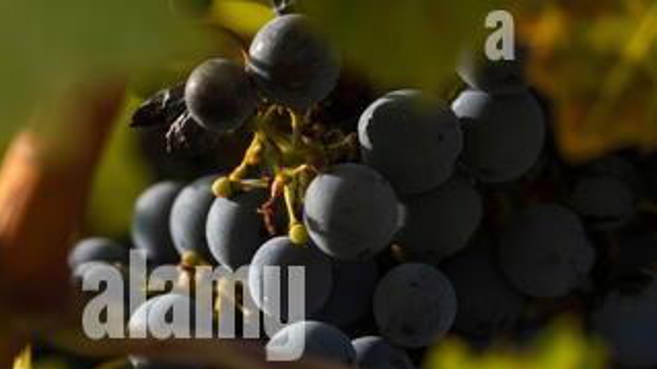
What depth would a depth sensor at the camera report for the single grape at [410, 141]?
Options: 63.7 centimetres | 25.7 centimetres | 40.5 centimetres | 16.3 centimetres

25.7 centimetres

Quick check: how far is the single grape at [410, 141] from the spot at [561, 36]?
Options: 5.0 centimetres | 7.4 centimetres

5.0 centimetres

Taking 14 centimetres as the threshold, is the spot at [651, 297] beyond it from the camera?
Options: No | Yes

Yes

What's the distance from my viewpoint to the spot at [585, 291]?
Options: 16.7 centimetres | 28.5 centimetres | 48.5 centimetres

28.5 centimetres

